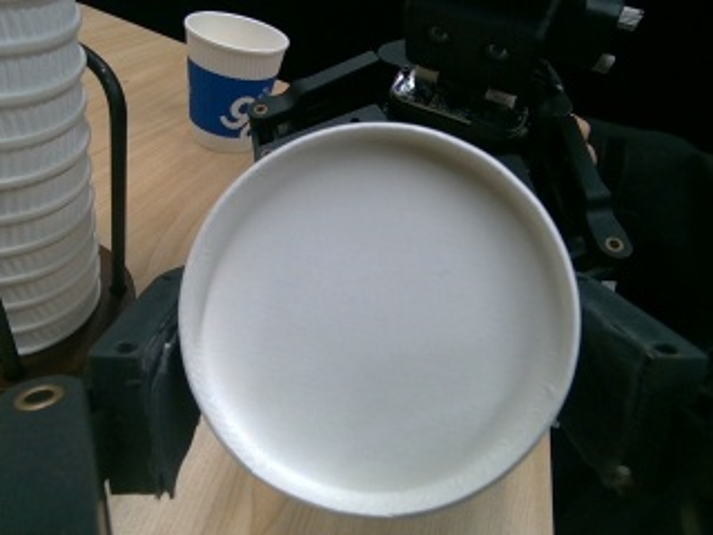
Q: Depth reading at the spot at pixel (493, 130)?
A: 0.164 m
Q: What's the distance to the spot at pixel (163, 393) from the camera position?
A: 0.071 m
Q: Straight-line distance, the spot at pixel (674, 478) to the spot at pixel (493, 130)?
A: 0.119 m
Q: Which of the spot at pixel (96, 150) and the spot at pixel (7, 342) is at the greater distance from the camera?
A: the spot at pixel (96, 150)
